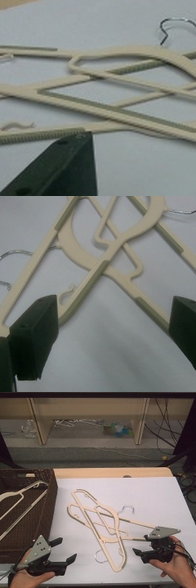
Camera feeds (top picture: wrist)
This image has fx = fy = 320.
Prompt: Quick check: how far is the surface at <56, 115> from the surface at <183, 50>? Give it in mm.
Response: I'd say 170 mm.

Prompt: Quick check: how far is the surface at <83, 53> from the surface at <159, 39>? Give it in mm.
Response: I'd say 97 mm.

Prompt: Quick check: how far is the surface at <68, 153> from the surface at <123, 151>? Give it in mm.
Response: I'd say 176 mm.

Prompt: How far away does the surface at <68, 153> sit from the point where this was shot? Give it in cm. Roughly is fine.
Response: Roughly 9 cm.

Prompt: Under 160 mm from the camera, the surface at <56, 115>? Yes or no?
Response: no

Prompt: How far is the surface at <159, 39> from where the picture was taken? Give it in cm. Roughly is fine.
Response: About 40 cm.

